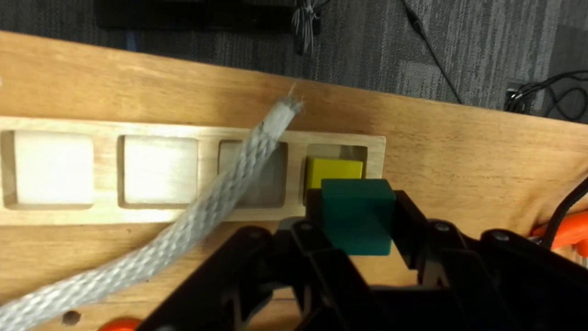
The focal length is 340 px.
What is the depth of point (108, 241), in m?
0.19
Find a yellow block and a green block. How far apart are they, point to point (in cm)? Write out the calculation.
Yellow block: at (335, 169), depth ≈ 20.4 cm
Green block: at (359, 225), depth ≈ 15.5 cm
Gap across the image ≈ 2.5 cm
Depth gap = 20.4 - 15.5 = 4.9 cm
Straight-line distance = √(gap across the image² + depth gap²) = √(2.5² + 4.9²) = 5.5 cm
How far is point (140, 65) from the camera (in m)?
0.18
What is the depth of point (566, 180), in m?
0.27
